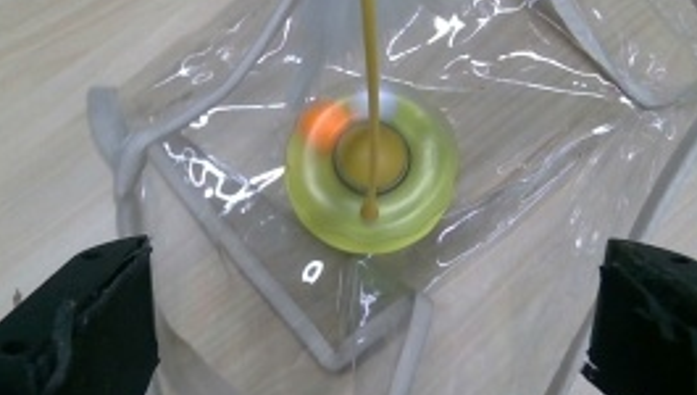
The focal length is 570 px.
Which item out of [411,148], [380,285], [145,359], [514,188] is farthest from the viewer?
[514,188]

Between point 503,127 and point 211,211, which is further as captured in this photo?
point 503,127

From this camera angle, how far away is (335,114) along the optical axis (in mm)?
297

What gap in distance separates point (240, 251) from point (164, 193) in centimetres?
5.7

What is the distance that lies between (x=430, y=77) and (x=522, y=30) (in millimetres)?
64

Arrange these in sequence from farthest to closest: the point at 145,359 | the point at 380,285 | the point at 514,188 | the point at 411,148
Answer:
the point at 514,188, the point at 380,285, the point at 411,148, the point at 145,359

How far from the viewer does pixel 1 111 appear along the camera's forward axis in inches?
13.11

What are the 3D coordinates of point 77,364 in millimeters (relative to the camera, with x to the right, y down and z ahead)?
(-34, 21, 69)

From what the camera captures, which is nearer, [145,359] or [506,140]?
[145,359]

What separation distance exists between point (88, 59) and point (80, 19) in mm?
26

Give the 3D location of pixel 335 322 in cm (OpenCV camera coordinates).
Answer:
(-0.8, 6.9, 31.2)

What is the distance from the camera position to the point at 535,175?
0.340 metres

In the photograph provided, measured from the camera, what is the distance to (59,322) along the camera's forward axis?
0.226 feet

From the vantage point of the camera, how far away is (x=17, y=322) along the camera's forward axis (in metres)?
0.068

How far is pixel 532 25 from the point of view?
1.179 feet

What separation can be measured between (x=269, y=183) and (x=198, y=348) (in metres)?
0.102

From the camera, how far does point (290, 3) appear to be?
13.98 inches

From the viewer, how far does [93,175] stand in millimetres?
327

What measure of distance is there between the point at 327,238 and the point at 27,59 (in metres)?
0.215

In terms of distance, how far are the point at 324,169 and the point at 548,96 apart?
0.499 feet

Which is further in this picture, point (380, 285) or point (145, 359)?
point (380, 285)

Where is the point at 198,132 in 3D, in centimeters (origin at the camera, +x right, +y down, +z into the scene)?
(-8.8, -3.7, 33.4)

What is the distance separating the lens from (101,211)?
0.323 meters
